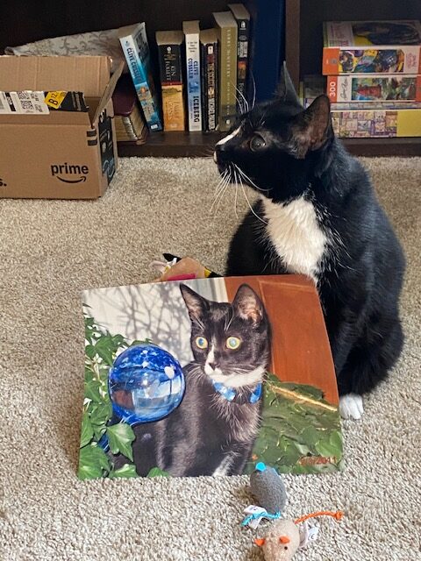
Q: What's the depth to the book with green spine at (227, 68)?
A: approx. 170.4 centimetres
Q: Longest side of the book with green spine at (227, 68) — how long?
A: approx. 19.5 centimetres
